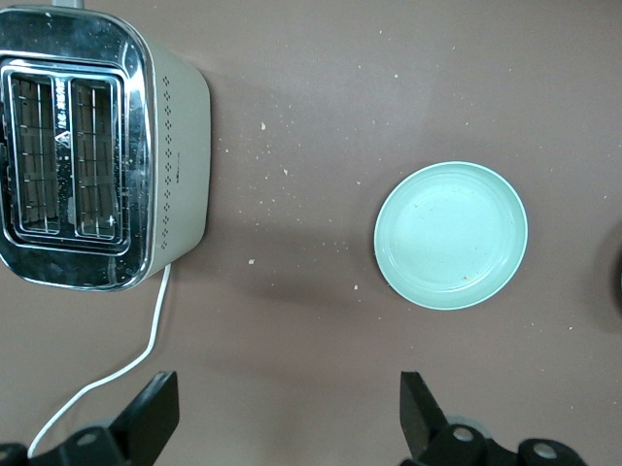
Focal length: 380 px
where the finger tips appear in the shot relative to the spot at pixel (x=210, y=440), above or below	above
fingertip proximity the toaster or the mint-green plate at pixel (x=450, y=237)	the toaster
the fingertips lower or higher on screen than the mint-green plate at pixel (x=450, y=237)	lower
